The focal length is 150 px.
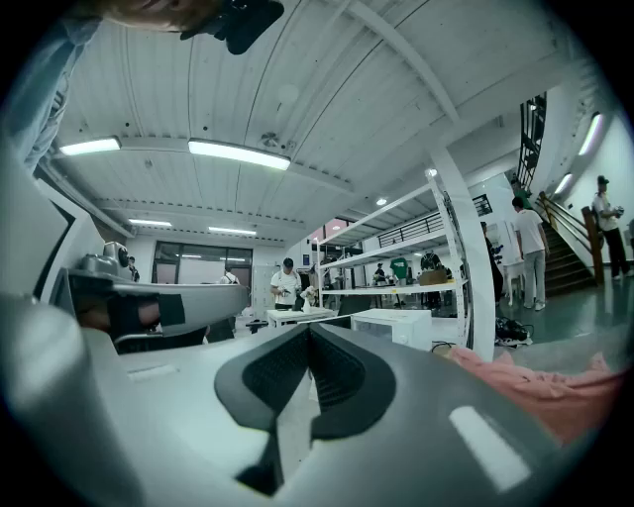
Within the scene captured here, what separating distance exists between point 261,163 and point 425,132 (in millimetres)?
2140

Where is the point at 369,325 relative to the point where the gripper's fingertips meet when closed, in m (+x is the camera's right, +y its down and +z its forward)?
(0.396, 0.487, 0.873)

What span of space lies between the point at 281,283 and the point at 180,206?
9.568 feet

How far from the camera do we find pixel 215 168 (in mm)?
1886

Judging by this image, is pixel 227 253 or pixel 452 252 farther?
pixel 227 253

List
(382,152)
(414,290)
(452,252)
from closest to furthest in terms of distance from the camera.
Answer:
(452,252) < (414,290) < (382,152)

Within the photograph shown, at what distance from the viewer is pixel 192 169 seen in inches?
69.77

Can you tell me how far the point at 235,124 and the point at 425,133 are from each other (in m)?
2.349

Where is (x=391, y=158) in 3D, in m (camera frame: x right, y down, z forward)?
(1.151, -1.375, 1.898)

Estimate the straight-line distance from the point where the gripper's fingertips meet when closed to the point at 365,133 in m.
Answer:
2.211

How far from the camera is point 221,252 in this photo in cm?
458.4

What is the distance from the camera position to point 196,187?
2190 millimetres

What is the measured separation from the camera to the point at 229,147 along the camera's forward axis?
1.235 m

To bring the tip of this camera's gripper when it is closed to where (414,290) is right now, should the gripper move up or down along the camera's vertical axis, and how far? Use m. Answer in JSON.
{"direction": "down", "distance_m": 0.290}

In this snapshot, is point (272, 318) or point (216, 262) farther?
point (216, 262)

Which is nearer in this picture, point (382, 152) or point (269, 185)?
point (382, 152)

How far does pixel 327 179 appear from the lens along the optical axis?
7.552 feet

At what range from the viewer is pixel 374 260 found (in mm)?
2171

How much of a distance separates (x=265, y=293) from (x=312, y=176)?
12.543ft

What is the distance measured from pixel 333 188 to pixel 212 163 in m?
1.955

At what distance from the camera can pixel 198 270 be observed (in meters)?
4.115

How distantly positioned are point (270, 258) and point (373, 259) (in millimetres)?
3842

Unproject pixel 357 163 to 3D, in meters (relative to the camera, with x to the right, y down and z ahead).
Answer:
(0.659, -1.358, 2.110)

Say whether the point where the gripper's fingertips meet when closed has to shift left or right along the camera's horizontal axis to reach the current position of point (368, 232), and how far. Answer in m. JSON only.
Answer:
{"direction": "right", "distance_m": 0.797}

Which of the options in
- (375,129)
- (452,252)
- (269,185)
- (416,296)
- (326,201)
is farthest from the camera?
(416,296)

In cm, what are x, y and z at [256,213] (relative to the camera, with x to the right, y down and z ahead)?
(-142.7, -89.8, 343.2)

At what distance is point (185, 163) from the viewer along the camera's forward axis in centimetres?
162.3
